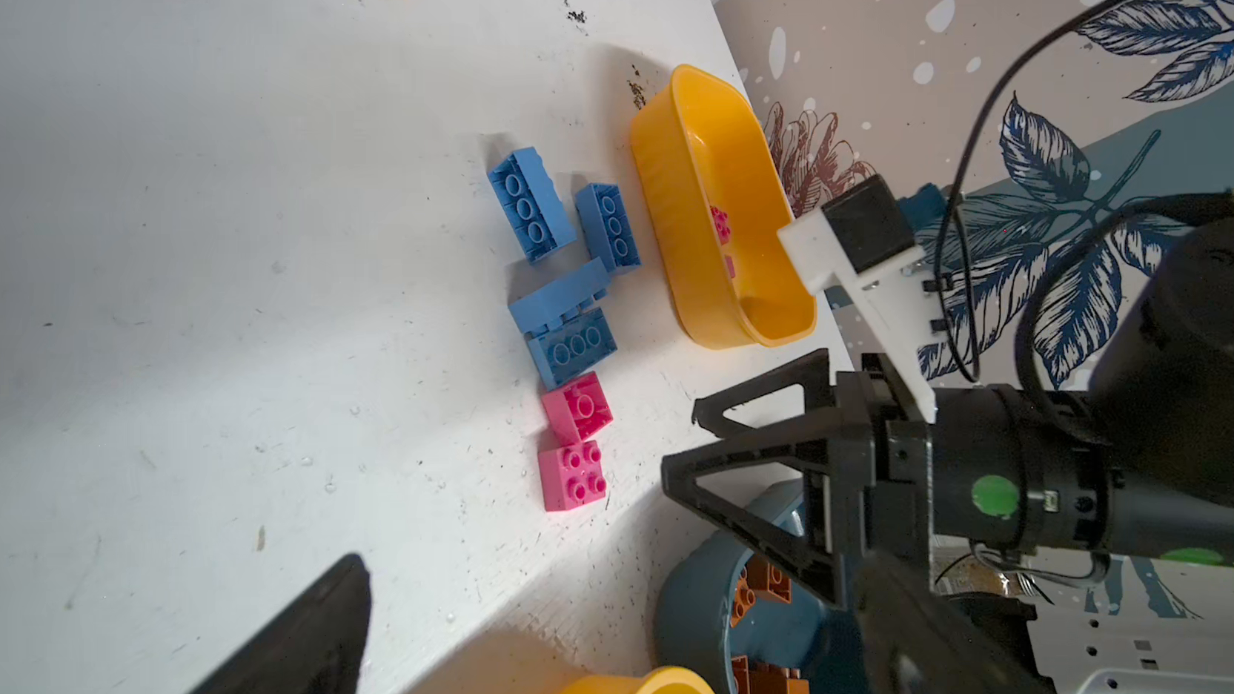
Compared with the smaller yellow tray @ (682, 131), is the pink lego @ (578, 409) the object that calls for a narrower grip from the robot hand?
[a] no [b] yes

b

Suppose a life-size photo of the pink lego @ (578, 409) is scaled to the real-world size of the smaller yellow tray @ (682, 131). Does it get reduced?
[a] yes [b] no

b

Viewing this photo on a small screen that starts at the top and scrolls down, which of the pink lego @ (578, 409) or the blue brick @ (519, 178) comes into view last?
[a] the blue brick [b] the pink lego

b

